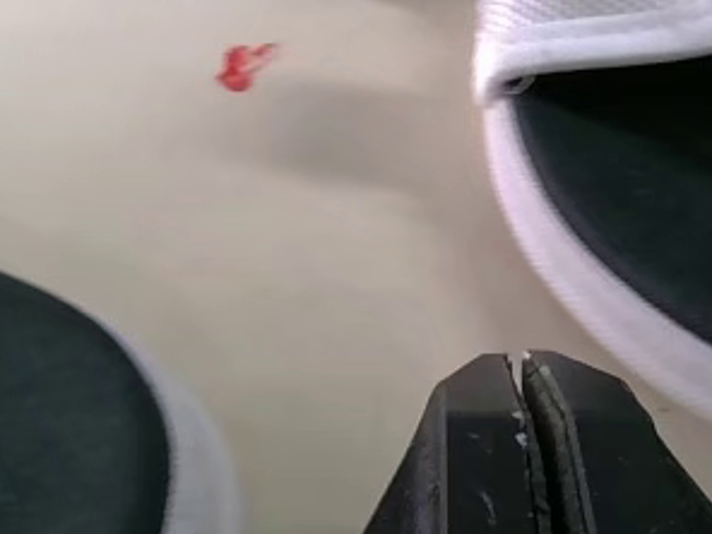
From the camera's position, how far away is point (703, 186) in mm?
126

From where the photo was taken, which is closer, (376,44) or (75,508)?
(75,508)

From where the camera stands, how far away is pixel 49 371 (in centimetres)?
12.1

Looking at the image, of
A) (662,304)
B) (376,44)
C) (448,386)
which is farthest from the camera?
(376,44)

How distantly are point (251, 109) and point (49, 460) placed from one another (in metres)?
0.08

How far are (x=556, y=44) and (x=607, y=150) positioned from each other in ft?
0.06

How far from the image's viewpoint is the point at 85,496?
0.11m

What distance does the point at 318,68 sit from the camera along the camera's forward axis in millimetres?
179

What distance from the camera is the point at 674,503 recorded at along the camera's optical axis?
0.214ft

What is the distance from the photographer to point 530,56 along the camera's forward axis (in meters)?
0.14

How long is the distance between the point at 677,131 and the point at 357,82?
6.3cm

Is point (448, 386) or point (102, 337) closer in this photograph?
point (448, 386)

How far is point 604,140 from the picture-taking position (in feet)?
0.44

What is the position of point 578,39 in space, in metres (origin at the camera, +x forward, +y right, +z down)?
(0.134, 0.032, -0.032)

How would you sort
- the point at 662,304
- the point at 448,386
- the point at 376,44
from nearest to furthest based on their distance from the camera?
the point at 448,386 → the point at 662,304 → the point at 376,44

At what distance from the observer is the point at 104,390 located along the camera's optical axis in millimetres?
118

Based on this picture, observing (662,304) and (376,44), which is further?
(376,44)

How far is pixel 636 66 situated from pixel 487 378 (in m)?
0.08

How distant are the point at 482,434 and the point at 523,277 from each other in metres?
0.07

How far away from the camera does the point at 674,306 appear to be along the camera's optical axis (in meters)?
0.12

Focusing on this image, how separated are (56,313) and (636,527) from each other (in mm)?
89

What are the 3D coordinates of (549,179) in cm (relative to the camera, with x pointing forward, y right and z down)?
(13.4, 2.8, -1.2)

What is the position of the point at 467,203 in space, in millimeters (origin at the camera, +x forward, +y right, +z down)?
(150, 18, -10)
